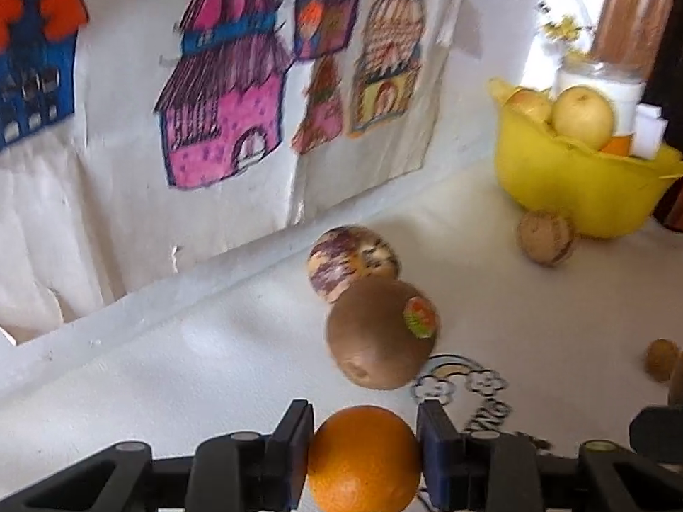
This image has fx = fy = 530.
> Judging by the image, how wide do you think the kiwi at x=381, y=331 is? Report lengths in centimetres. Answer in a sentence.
That'd be about 5.3 cm.
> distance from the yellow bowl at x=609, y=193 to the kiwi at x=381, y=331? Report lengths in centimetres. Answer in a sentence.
I'd say 28.3 cm.
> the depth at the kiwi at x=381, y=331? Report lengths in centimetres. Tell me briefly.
Roughly 24.6 cm.
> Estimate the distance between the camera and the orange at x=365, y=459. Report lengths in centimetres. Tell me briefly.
Approximately 12.8 cm.
